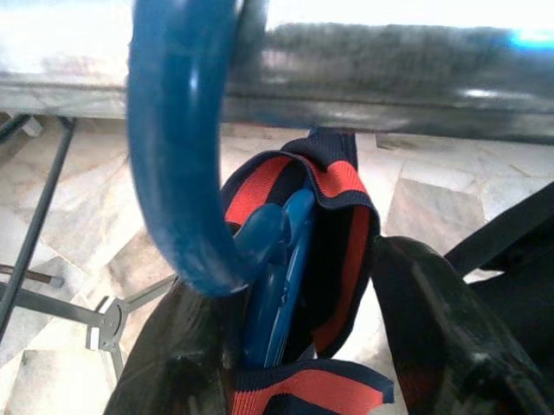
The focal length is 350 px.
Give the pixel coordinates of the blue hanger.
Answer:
(177, 156)

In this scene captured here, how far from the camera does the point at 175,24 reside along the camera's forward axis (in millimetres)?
44

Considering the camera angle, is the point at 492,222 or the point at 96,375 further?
the point at 96,375

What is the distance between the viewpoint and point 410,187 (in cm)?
104.0

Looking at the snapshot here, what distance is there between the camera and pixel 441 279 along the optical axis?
0.232 feet

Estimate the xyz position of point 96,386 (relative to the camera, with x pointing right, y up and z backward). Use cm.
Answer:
(-41.1, -40.5, -79.2)

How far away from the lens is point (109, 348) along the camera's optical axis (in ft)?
1.889

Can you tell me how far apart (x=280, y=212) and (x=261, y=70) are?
4.0 centimetres

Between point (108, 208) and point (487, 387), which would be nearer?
point (487, 387)

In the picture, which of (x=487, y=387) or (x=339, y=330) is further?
(x=339, y=330)

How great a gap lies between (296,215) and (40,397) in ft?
3.171

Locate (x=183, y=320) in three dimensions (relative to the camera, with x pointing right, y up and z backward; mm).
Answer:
(-17, -20, -64)

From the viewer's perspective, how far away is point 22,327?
2.866 feet

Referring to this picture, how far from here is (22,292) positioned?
43.2 cm

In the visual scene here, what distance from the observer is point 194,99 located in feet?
0.148

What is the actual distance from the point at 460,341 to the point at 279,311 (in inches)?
1.85

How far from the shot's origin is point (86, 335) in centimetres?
54.2

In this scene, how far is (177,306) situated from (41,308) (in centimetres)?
49.4
